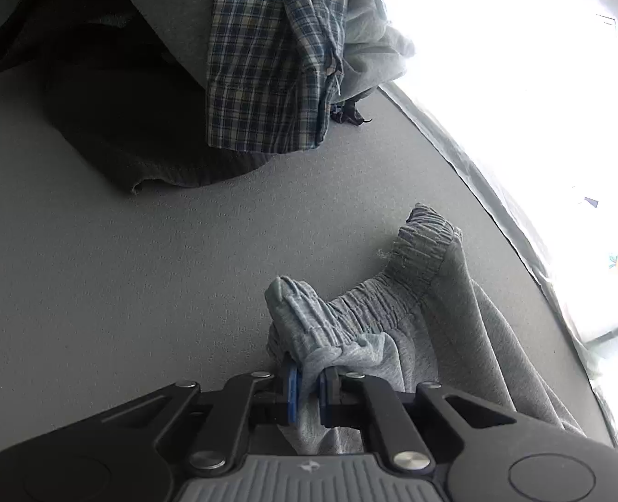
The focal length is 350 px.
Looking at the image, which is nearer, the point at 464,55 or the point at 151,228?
the point at 151,228

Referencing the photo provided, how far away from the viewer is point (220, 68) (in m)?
0.185

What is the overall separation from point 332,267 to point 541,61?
45.2 cm

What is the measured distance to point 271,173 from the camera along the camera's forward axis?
0.307m

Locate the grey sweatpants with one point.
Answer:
(439, 335)

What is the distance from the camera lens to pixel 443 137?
1.718 feet

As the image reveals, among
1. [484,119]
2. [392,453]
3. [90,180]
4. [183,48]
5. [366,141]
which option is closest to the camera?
[392,453]

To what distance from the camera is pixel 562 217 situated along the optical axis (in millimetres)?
446

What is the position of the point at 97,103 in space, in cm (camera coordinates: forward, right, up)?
(21.1, -15.9, 11.6)

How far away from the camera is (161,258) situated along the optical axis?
0.217m

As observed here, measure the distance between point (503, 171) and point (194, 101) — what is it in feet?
1.597

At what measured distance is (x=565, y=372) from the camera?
407 millimetres

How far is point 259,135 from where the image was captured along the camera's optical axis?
21.1 cm

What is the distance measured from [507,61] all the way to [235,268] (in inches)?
19.80

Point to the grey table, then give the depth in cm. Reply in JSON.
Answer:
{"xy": [101, 275], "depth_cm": 19.1}

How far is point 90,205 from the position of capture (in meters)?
0.209

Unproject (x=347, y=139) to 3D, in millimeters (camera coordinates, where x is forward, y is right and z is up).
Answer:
(398, 46, 133)

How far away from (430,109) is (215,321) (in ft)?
1.656

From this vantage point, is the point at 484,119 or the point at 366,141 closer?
the point at 366,141
